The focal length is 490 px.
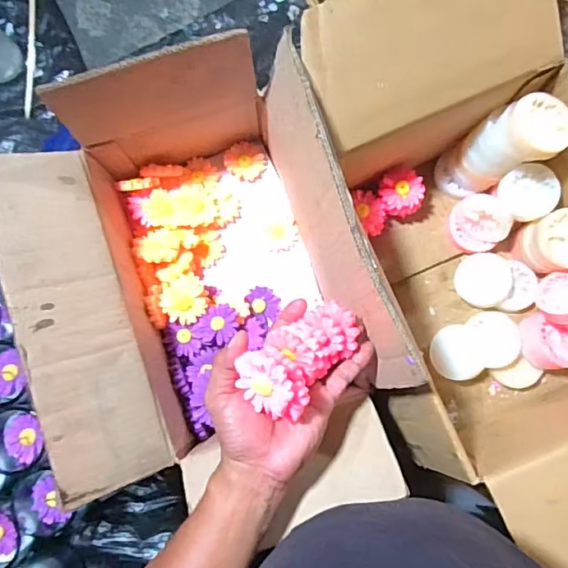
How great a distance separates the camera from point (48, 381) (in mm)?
451

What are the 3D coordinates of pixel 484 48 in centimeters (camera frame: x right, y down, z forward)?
(20.0, -23.6, 48.5)

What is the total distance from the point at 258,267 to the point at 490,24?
0.370 meters

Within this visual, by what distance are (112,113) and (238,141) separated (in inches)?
7.28

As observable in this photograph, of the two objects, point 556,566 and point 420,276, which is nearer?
point 556,566

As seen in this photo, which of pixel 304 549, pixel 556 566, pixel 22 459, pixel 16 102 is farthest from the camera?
pixel 16 102

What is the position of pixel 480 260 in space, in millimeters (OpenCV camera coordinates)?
(246, -30, 612)

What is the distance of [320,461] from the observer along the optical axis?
18.31 inches

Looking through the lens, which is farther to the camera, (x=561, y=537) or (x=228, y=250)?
(x=228, y=250)

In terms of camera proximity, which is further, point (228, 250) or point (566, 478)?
point (228, 250)

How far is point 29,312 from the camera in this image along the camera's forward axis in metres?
0.461

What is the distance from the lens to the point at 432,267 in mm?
628

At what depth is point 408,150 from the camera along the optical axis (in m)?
0.577

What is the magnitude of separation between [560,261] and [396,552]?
1.295ft

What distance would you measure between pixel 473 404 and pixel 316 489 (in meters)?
0.258

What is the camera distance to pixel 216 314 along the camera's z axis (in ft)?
1.944

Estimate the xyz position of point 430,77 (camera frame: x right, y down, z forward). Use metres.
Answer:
(0.148, -0.209, 0.494)

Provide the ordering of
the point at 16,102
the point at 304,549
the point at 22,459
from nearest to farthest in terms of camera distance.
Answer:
the point at 304,549
the point at 22,459
the point at 16,102

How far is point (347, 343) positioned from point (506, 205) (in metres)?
0.281

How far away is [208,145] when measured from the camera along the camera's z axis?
624 mm

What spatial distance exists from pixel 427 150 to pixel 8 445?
589 mm

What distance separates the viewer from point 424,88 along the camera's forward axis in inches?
19.62

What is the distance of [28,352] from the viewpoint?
443 mm
